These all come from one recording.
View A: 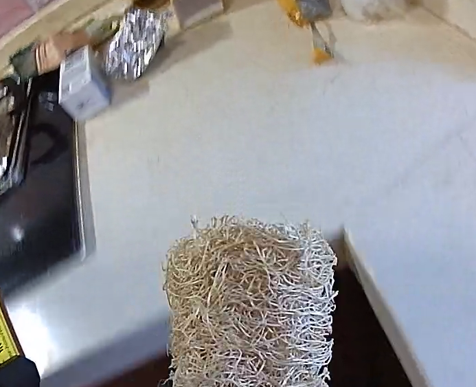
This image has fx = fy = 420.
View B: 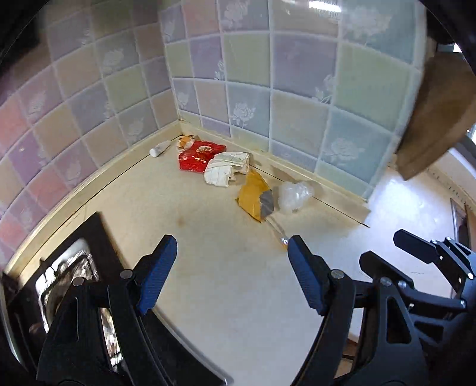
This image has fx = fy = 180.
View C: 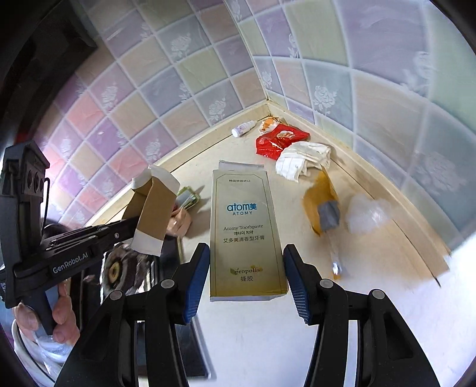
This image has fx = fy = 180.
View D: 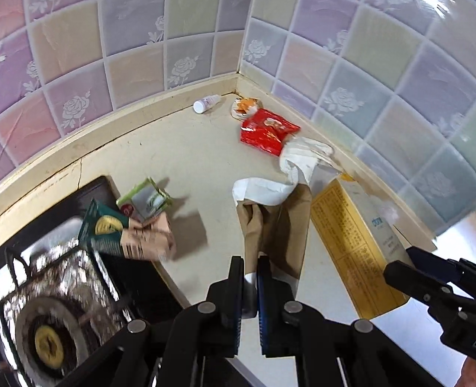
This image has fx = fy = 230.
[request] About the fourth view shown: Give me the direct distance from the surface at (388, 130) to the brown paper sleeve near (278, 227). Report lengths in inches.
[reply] 10.8 inches
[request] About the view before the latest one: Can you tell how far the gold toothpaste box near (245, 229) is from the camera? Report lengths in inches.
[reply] 4.6 inches
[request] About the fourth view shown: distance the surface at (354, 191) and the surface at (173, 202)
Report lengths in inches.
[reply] 8.8 inches
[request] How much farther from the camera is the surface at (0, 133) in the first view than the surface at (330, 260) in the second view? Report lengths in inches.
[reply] 6.1 inches
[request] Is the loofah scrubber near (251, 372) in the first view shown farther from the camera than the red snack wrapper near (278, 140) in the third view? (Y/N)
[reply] N
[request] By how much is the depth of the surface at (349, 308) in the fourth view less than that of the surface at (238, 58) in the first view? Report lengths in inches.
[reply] 4.2 inches
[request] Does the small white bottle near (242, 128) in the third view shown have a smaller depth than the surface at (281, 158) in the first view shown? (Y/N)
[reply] N
